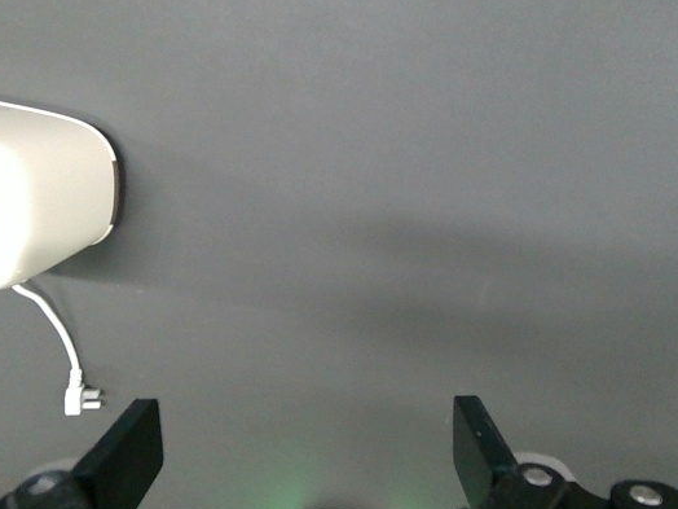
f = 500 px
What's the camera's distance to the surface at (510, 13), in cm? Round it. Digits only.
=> 45
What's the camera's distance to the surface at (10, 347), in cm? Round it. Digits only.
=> 61
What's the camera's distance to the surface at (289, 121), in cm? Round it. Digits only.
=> 50
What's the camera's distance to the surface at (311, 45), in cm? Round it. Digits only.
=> 47
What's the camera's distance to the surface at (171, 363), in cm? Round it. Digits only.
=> 60
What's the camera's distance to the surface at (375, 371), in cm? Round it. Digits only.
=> 58
